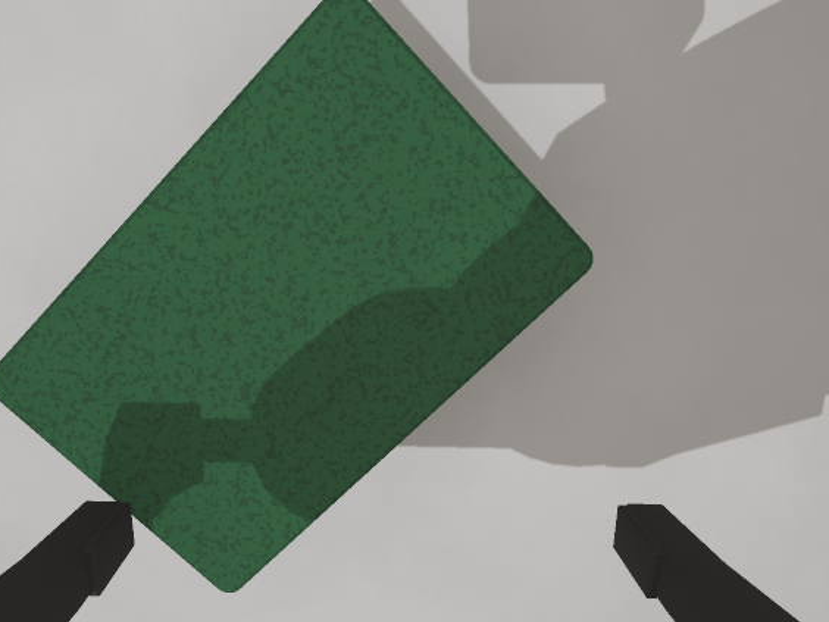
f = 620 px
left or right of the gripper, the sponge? left
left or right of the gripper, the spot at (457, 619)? right
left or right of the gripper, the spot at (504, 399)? right
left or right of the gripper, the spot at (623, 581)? right
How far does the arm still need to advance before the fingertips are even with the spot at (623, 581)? 1.2 inches
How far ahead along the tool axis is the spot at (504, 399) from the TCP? 1.2 inches
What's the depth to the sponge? 5.0 inches
